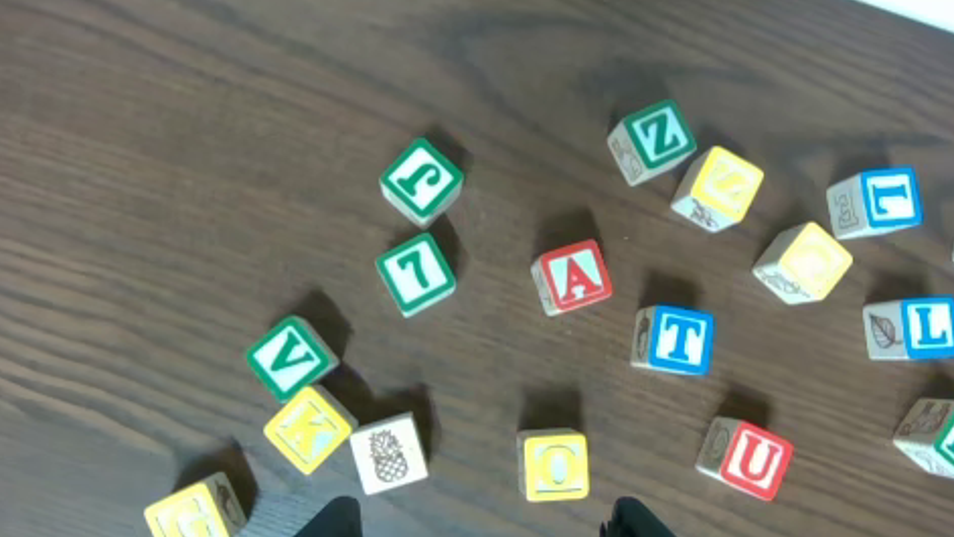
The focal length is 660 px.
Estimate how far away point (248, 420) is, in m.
0.332
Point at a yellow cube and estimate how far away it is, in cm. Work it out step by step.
Position in the image: (724, 179)
Edges: (699, 223), (736, 156)
Apparent span = √((736 − 699)² + (223 − 156)²) = 77 px
Real span ≈ 3.8 cm
Distance = focal length × real span ÷ apparent span = 660 × 3.8 ÷ 77 = 32.6 cm
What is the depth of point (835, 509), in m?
0.351
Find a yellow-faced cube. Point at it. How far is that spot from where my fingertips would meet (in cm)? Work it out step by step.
Where the fingertips would meet: pixel (472, 535), depth ≈ 9.5 cm
Yellow-faced cube: pixel (308, 426), depth ≈ 30.5 cm
Ahead = object depth − fingertip depth = 30.5 − 9.5 = 21.0 cm
Right of the fingertips ≈ -7.8 cm
Down from the fingertips ≈ 2.4 cm
Distance = √(ahead² + right² + down²) = √(21.0² + (-7.8)² + 2.4²) = 22.5 cm
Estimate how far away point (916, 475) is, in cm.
35.6
